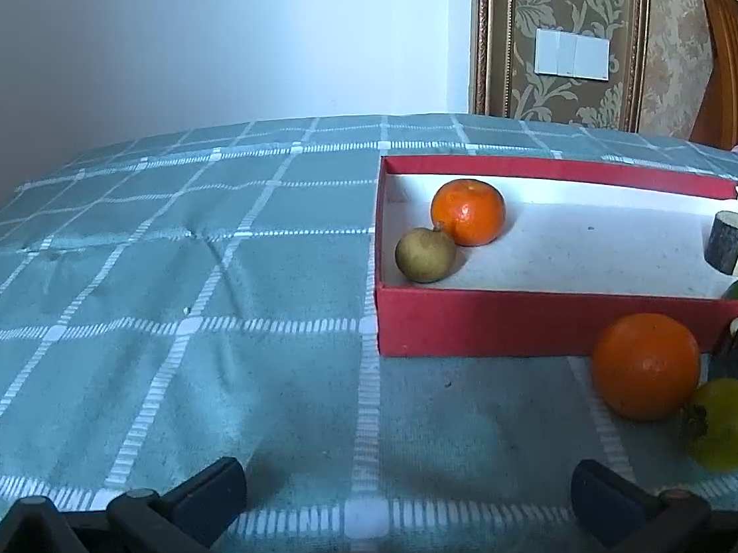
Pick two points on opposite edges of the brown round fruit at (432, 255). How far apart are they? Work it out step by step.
Actual size ≈ 3.3 cm
Endpoints: (395, 255), (458, 255)
Size in the image = 458 - 395 = 63 px
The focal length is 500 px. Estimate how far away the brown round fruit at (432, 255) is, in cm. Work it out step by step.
Depth = focal length * actual size / size in the image = 500 * 3.3 / 63 = 26.2 cm
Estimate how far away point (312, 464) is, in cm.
16.2
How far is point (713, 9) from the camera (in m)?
0.805
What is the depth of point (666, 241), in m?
0.312
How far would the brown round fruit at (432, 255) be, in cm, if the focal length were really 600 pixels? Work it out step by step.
Depth = focal length * actual size / size in the image = 600 * 3.3 / 63 = 31.4 cm
